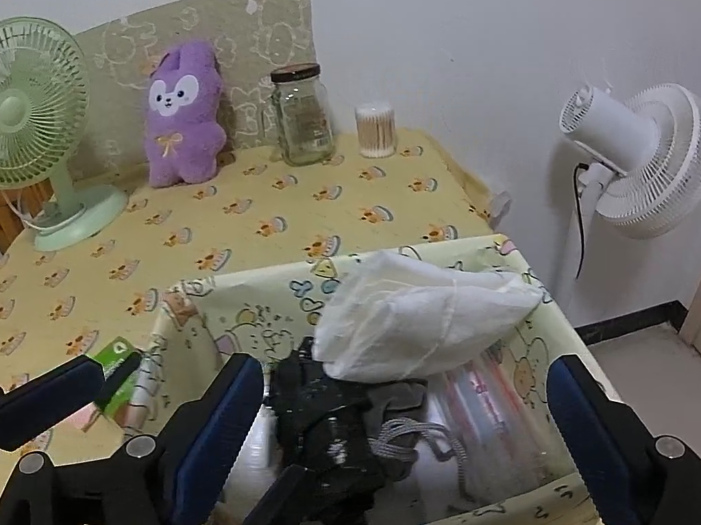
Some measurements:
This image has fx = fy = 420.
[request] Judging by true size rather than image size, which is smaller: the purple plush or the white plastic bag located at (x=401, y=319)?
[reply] the white plastic bag
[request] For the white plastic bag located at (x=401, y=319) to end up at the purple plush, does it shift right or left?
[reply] left
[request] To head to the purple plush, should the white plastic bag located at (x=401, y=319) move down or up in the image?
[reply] up
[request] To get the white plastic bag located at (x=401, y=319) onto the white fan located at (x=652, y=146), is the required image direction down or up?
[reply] up
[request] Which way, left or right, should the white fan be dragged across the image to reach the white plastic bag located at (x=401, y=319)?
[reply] left
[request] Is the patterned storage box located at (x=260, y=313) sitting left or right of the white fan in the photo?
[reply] left
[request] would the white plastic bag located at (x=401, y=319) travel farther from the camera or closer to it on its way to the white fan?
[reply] farther
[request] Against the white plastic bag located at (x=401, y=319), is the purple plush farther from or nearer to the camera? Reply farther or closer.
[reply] farther
